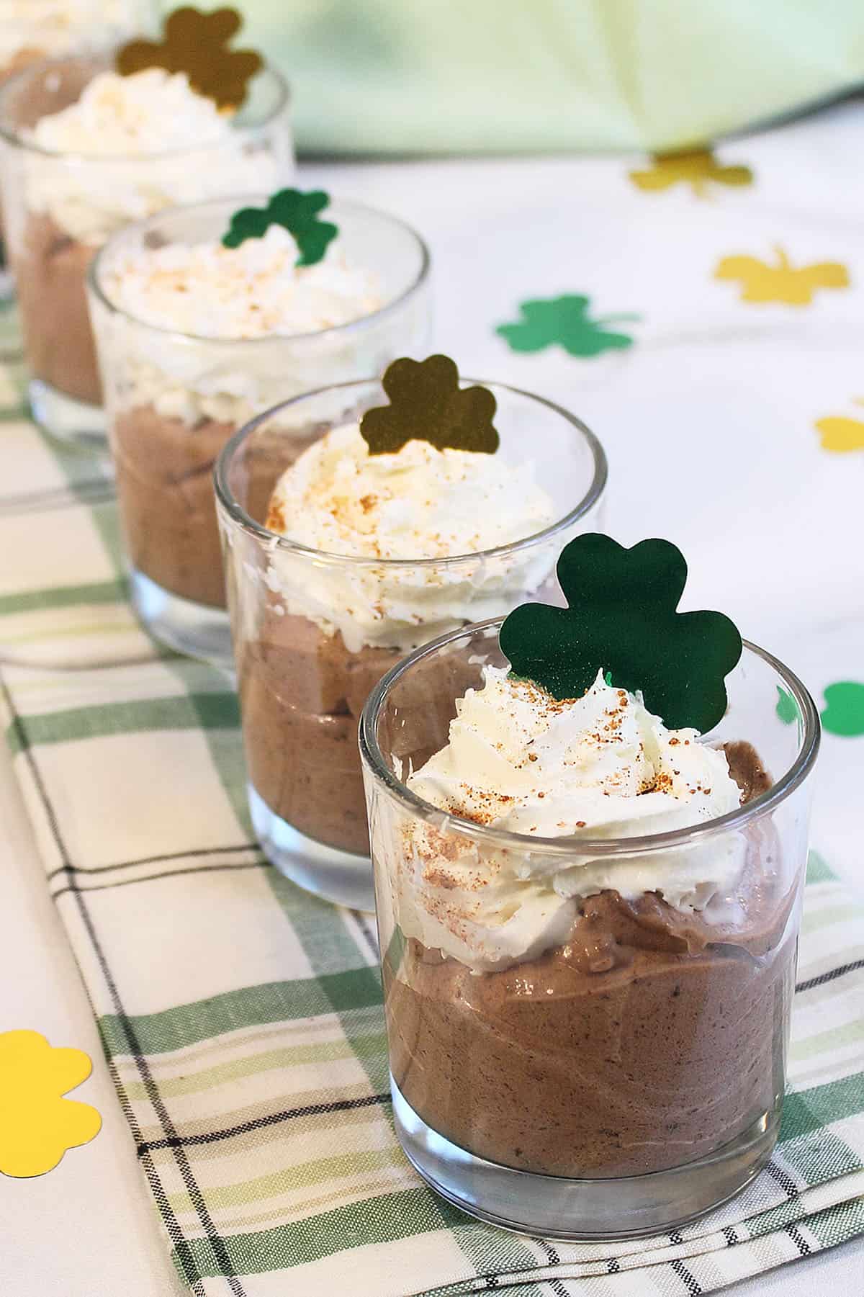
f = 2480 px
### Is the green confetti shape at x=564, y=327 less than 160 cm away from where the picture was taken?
Yes.

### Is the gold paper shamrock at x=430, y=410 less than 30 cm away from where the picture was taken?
No.

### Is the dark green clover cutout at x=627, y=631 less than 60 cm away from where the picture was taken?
Yes.

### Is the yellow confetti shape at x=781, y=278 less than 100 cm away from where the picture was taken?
Yes.

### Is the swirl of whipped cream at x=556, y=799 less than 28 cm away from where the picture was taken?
No.

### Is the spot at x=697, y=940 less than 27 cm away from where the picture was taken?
No.

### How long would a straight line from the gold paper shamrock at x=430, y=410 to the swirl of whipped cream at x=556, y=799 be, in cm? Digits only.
12.4

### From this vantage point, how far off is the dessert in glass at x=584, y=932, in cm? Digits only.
40.0

